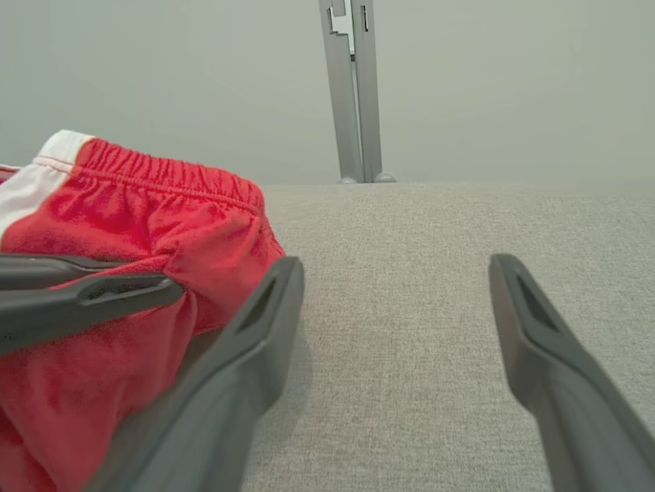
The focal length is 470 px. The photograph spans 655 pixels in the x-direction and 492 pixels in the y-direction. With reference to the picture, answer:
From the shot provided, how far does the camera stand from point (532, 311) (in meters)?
0.088

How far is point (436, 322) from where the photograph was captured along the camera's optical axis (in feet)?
0.844

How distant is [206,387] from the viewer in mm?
77

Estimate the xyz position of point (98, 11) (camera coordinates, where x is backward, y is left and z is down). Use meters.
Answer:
(-0.652, 0.307, -0.317)

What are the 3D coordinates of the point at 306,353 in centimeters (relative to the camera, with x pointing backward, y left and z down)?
(-25.0, 1.0, 5.6)

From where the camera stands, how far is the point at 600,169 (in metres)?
0.664

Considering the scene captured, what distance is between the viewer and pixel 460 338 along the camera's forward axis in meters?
0.245

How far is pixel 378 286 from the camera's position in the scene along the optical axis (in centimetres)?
28.9

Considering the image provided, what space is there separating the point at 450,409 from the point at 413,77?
534mm

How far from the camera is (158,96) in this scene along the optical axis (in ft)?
2.305

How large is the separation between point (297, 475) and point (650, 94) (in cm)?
67.2

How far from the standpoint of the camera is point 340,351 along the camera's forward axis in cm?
24.8

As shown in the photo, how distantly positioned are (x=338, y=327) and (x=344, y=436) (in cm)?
6.6

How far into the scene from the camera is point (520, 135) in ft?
2.153

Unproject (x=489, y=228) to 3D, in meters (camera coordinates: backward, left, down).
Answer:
(-0.337, -0.119, -0.013)

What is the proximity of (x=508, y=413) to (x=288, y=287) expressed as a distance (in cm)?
15.4

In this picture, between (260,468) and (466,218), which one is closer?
(260,468)

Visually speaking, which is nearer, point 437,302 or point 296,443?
point 296,443

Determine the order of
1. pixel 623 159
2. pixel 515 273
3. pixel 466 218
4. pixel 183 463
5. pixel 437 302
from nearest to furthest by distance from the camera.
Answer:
pixel 183 463
pixel 515 273
pixel 437 302
pixel 466 218
pixel 623 159

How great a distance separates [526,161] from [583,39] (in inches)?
7.06

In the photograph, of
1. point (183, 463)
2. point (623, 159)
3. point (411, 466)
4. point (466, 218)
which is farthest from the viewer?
point (623, 159)

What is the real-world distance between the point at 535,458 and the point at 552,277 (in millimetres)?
126
